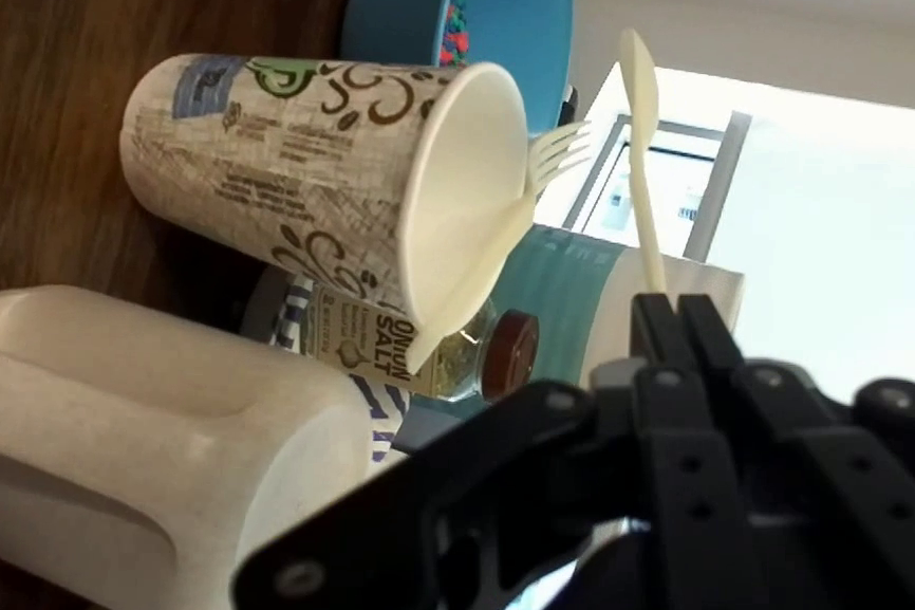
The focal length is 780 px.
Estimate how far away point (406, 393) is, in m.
0.433
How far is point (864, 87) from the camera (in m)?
1.581
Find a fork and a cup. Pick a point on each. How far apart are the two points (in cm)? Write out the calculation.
Fork: at (558, 148), depth ≈ 31.0 cm
Cup: at (337, 164), depth ≈ 22.2 cm
Difference across the image ≈ 6.7 cm
Depth difference = 31.0 − 22.2 = 8.8 cm
Straight-line distance = √(difference across the image² + depth difference²) = √(6.7² + 8.8²) = 11.1 cm
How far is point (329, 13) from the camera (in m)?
0.350
